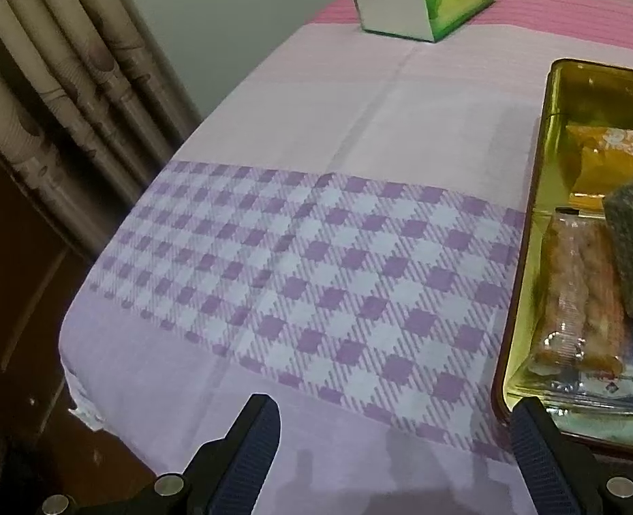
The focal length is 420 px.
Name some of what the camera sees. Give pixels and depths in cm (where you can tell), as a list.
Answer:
- clear-wrapped nut bar (579,293)
- curtain (17,54)
- orange packet (616,157): 18.4 cm

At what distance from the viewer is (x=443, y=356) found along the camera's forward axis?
188mm

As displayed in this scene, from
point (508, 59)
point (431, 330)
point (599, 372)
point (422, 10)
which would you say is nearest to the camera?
point (599, 372)

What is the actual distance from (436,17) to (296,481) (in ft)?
1.280

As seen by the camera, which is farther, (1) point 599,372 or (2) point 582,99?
(2) point 582,99

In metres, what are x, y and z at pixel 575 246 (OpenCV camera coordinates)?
(0.111, -0.006, 0.158)

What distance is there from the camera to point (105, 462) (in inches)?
32.88

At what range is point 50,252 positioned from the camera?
86.8 cm

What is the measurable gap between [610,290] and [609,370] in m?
0.034

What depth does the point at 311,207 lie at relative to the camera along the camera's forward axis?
0.892ft

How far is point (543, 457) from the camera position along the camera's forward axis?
0.075 m

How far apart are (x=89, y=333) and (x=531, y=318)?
0.978ft

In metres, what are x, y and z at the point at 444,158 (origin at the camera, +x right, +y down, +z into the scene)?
(0.082, -0.066, 0.260)

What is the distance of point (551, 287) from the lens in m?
0.153

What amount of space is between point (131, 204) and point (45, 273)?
0.284 meters

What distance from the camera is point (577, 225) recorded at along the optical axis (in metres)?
0.164

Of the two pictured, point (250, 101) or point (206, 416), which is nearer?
point (206, 416)

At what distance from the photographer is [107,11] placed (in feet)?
2.355
